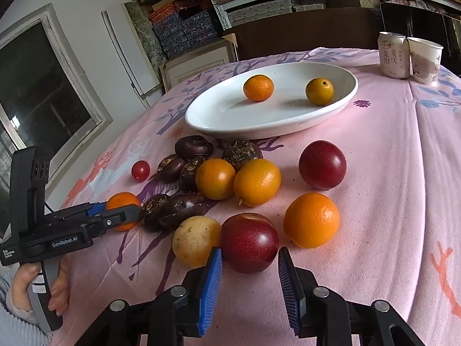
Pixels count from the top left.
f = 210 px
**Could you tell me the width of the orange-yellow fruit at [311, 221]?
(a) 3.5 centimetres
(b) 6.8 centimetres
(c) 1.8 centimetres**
a

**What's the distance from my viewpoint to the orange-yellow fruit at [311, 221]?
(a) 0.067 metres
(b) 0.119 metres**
b

